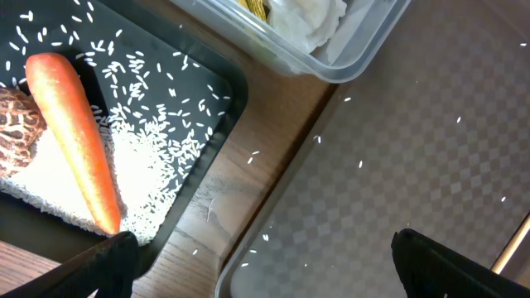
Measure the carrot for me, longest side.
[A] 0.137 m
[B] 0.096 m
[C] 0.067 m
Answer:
A
